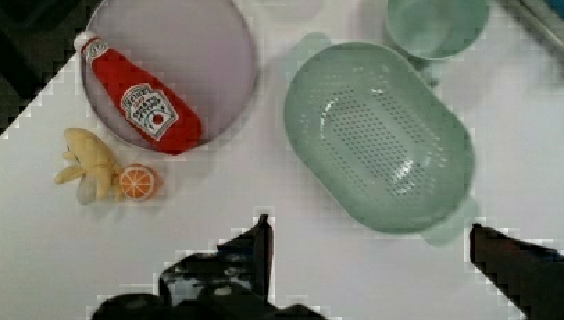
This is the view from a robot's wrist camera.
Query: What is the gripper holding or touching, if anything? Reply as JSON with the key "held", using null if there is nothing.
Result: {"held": null}
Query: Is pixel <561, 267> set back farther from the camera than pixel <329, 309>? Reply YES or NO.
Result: NO
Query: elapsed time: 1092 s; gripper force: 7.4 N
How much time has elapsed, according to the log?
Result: 1092 s
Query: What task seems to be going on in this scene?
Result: A robot seems to be sorting or moving toy food and kitchenware on a white table.
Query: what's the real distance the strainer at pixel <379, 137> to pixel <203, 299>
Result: roughly 0.457 meters
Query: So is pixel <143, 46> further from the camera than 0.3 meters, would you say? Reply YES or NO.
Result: YES
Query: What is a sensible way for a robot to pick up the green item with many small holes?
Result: Grip it by its rim
